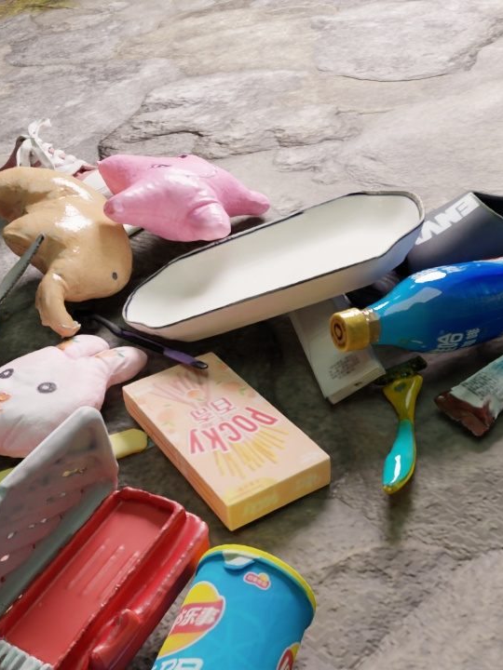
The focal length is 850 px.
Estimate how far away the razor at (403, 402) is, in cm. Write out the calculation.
Edge pixels: (406, 361), (389, 494)
Physical size across the view: about 9.5 cm
Apparent size = sqrt((406 - 389)^2 + (494 - 361)^2) = 134 px
Distance from the camera = focal length * physical size / apparent size = 850 * 9.5 / 134 = 60.3 cm
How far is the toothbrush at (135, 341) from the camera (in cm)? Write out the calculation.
Edge pixels: (76, 312), (205, 369)
Physical size across the view: about 12.1 cm
Apparent size = sqrt((205 - 76)^2 + (369 - 312)^2) = 141 px
Distance from the camera = focal length * physical size / apparent size = 850 * 12.1 / 141 = 72.9 cm
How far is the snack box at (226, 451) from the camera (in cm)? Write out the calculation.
Edge pixels: (169, 368), (287, 504)
Physical size across the view: about 13.3 cm
Apparent size = sqrt((287 - 169)^2 + (504 - 368)^2) = 180 px
Distance from the camera = focal length * physical size / apparent size = 850 * 13.3 / 180 = 62.8 cm
